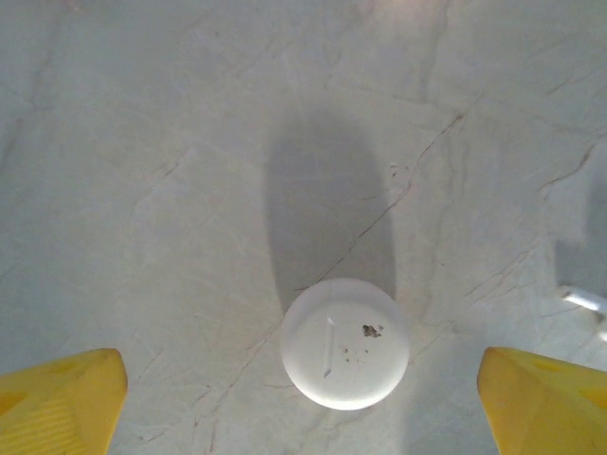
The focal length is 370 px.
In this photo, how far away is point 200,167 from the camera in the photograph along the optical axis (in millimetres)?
164

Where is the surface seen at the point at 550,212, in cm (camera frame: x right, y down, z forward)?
(10.5, -0.7, 15.3)

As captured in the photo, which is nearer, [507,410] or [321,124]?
[507,410]

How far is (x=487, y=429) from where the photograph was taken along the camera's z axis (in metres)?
0.150

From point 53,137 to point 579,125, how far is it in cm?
23.0

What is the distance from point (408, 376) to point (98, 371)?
118mm

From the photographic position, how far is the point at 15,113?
0.561 ft

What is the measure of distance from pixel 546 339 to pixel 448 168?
3.18 inches

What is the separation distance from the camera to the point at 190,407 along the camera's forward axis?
15.9 cm

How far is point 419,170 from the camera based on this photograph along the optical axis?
0.158m

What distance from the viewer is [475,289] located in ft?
0.504

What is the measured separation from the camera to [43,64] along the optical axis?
17.1 centimetres

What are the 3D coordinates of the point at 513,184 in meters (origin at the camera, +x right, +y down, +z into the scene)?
(0.090, -0.019, 0.155)

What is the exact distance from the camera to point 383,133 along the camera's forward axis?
6.28 inches

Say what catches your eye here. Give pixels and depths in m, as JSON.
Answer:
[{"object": "white case", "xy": [344, 343], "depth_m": 0.136}]

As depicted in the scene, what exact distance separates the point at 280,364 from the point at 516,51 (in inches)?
6.58

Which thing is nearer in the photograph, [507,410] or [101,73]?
[507,410]
